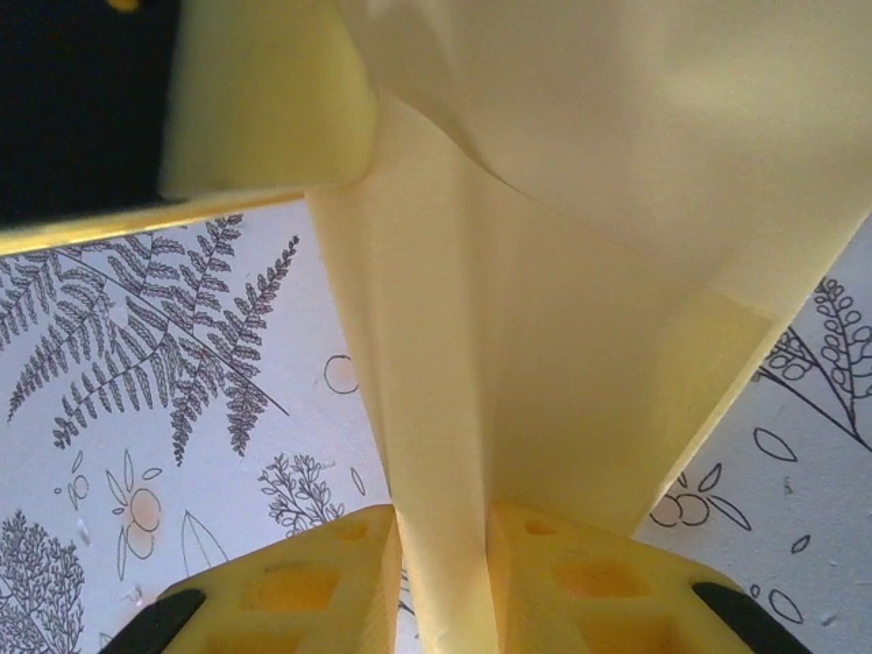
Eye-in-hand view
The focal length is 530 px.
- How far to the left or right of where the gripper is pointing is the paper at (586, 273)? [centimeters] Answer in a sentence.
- The left/right gap between the gripper fingers and the paper at (586, 273) measures 2.3 cm to the right.
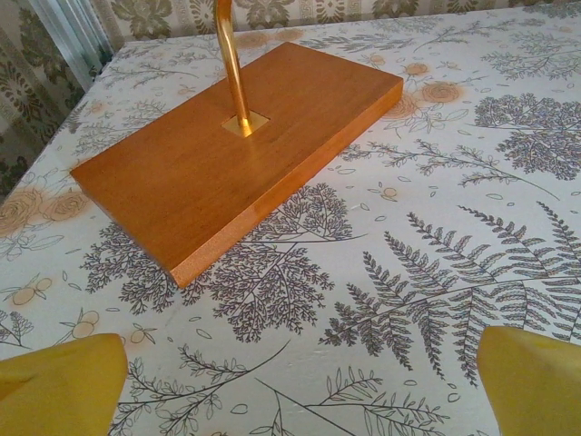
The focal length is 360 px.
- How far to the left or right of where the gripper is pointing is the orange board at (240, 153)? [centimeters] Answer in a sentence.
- The left/right gap between the gripper fingers and the orange board at (240, 153) measures 3.6 cm to the left.
